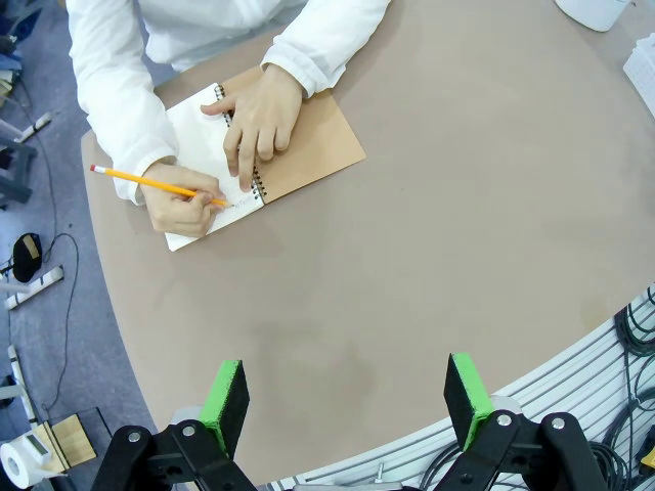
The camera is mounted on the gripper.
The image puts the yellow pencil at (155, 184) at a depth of 39.6 cm.
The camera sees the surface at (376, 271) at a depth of 43.3 cm.
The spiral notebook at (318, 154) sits 45.8 cm from the camera.
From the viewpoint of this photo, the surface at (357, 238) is 44.0 cm away.
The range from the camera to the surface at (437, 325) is 41.6 cm.
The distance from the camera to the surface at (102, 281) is 141.6 cm.
